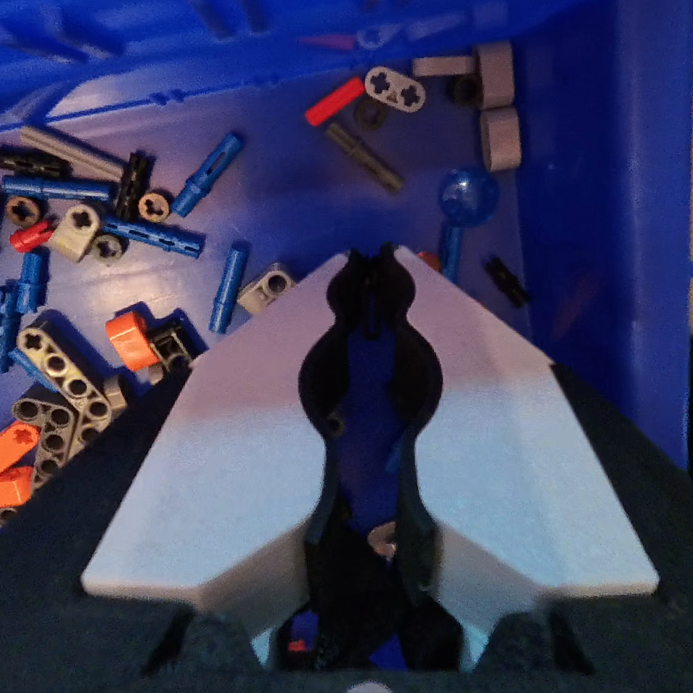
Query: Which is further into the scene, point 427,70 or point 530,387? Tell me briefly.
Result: That would be point 427,70.
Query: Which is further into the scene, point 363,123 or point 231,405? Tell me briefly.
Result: That would be point 363,123.
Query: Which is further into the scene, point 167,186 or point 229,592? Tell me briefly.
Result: That would be point 167,186.
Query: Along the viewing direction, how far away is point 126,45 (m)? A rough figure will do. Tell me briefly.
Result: Depth: 0.09 m.
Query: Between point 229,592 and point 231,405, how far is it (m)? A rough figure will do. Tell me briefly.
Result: 0.03 m
